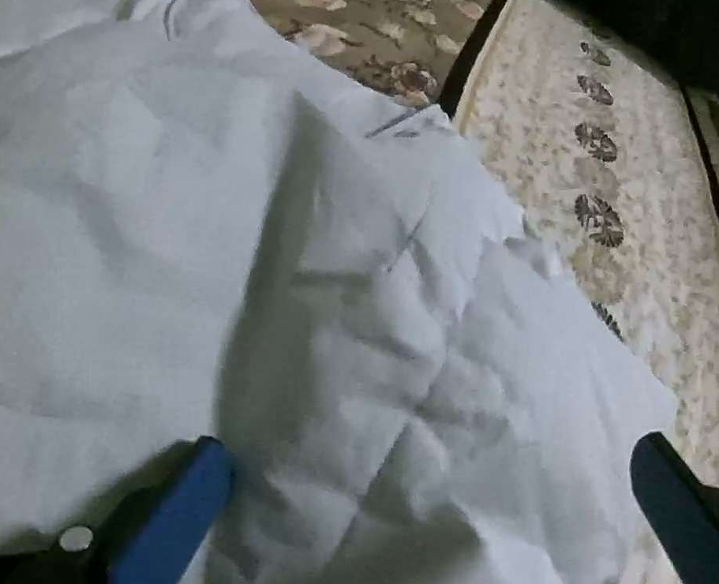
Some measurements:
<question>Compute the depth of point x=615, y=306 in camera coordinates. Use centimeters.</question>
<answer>29 cm</answer>
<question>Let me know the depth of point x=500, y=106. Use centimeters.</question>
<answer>36 cm</answer>
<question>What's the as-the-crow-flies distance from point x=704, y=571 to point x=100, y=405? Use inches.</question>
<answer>5 in</answer>
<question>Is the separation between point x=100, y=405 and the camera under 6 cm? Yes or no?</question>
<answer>No</answer>
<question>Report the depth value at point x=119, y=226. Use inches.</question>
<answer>5 in</answer>
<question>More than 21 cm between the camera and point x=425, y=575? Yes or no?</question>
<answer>No</answer>
